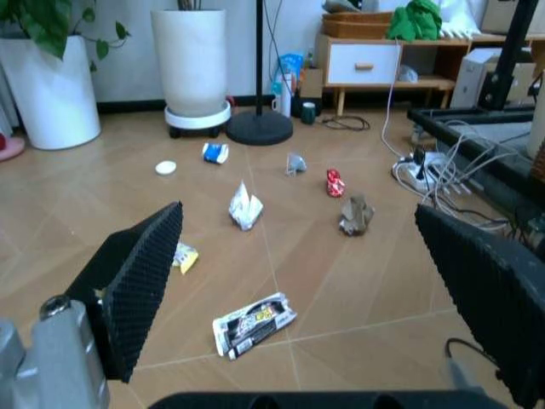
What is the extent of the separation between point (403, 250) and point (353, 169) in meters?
0.481

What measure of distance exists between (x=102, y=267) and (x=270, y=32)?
80.93 inches

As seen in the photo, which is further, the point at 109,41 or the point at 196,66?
the point at 109,41

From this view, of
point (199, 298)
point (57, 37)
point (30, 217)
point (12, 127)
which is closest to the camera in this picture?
point (199, 298)

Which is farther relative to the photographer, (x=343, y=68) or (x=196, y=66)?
(x=343, y=68)

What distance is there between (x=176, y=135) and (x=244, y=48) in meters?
0.713

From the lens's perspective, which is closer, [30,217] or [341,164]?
[30,217]

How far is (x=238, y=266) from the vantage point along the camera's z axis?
865 mm

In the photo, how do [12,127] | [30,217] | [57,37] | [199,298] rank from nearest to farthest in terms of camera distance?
[199,298], [30,217], [57,37], [12,127]

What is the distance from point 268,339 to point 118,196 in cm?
83.3

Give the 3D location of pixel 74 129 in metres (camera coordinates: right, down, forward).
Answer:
(-1.063, -0.308, 1.464)

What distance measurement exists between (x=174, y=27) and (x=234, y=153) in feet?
1.800

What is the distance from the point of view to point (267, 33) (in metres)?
1.916

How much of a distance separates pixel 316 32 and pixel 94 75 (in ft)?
5.069

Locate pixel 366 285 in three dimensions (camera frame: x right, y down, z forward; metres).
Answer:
(0.289, 0.182, 0.815)

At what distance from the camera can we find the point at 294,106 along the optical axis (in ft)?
6.116

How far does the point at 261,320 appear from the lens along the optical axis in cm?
69.1

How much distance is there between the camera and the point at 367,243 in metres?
0.955

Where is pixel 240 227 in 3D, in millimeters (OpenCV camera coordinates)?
(-109, 61, 1007)

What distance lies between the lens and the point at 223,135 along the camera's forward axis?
1.640 metres

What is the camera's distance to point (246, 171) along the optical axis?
1.317m

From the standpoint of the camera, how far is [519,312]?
0.076 m

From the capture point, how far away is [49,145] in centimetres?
143.7
